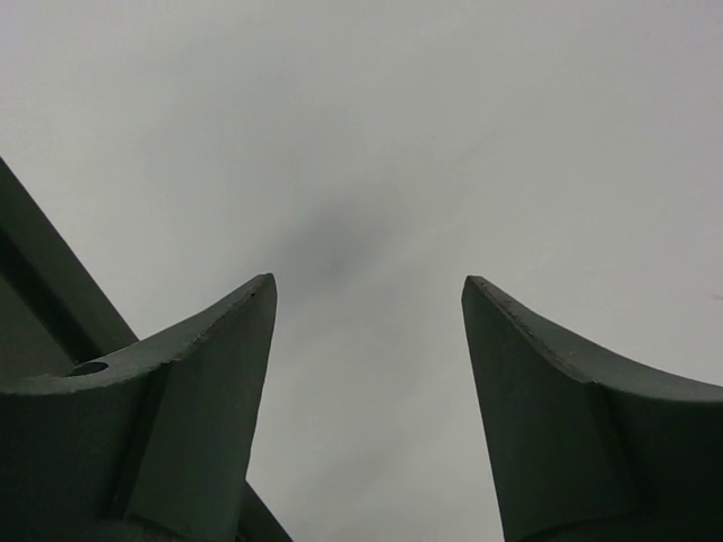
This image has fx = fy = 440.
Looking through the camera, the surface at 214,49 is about 12 in away.
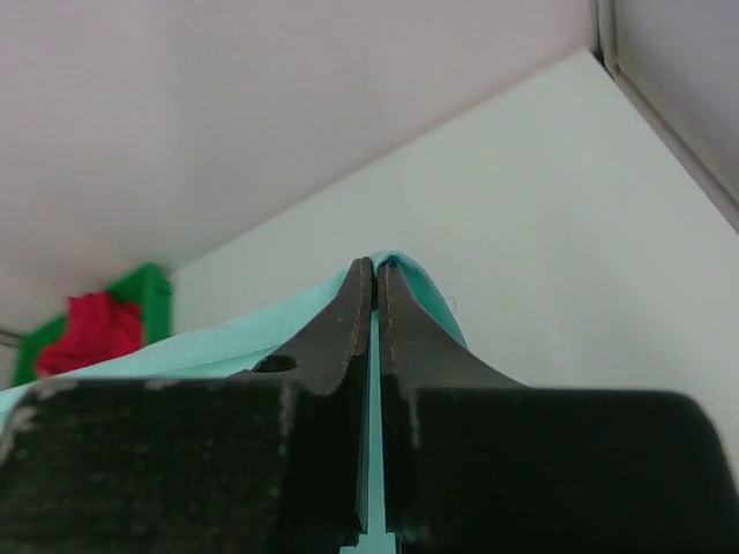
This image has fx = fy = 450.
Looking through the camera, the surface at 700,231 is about 19 in away.
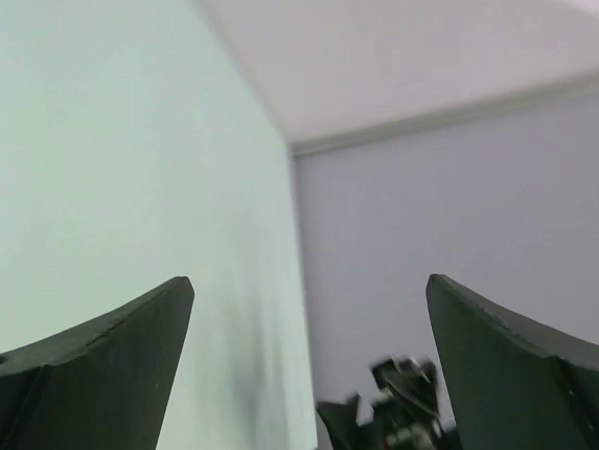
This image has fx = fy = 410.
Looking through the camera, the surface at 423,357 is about 34 in away.
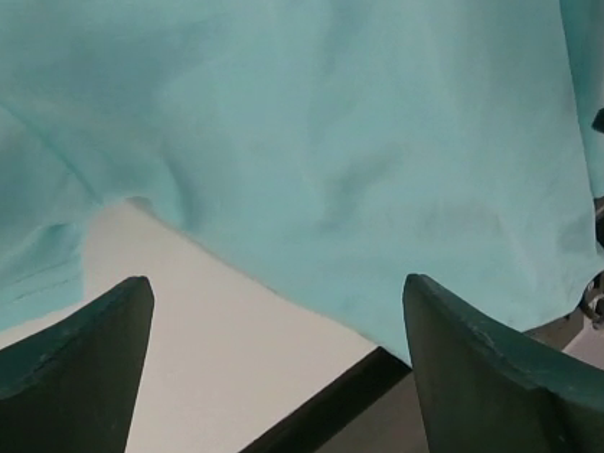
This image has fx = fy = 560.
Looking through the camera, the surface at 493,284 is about 15 in away.
